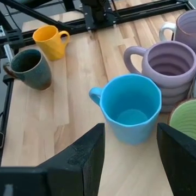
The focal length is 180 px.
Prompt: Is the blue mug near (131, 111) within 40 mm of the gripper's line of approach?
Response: No

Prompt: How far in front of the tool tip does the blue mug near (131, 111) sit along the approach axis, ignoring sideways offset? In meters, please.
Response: Approximately 0.208 m

